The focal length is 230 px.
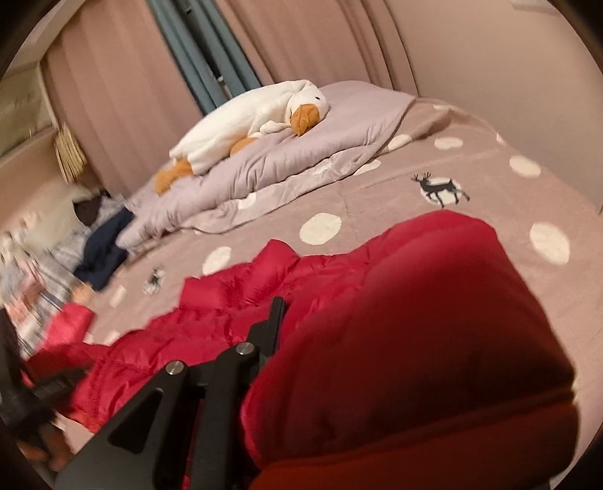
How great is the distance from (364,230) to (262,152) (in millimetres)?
383

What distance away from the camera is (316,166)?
0.51 metres

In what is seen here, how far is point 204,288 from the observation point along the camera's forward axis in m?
0.30

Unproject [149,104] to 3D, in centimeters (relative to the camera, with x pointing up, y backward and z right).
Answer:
(90.0, -101.6, -96.5)

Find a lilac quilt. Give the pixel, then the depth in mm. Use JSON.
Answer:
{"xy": [301, 158], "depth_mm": 518}

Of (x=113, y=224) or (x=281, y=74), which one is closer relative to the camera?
(x=113, y=224)

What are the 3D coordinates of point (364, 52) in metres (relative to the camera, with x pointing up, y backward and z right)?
(1.115, -0.943, 0.359)

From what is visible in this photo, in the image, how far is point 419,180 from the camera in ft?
1.12

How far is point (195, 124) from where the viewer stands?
1.16m

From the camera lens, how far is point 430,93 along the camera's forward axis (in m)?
0.97

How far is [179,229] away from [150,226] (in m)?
0.14

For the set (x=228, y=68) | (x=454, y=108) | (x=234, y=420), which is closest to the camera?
(x=234, y=420)

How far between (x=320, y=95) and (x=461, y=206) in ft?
2.06

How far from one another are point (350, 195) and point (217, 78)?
125.4 centimetres

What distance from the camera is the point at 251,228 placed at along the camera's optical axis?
442 millimetres

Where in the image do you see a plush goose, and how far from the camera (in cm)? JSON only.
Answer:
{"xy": [256, 124], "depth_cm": 64.8}

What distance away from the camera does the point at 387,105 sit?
54.8 cm

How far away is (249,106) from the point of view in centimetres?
64.4

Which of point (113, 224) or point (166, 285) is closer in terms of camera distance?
point (166, 285)
